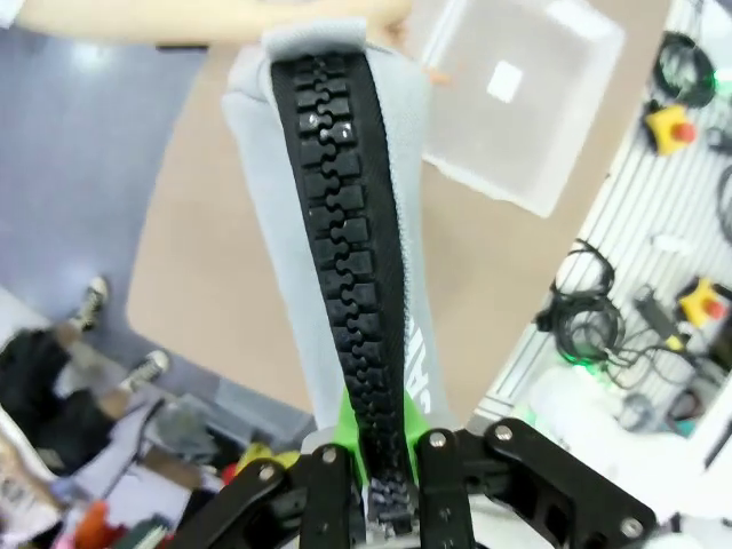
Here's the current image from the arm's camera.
Input: Which has more distance from the camera: point 101,313 or point 464,44?
Output: point 101,313
Input: What depth does the camera see point 479,34 at? Measure in meters. Just the number.
Output: 0.490
Input: What's the straight distance from point 479,34 over to point 470,191? Measure in meters. Just the number.
Output: 0.228
Input: How far are point 101,313 and point 268,375 from each other? Measure in meters. Just the number.
Output: 1.240
Input: Point 215,169 to point 464,44, how far? Measure in meters. Just the number.
Output: 0.389
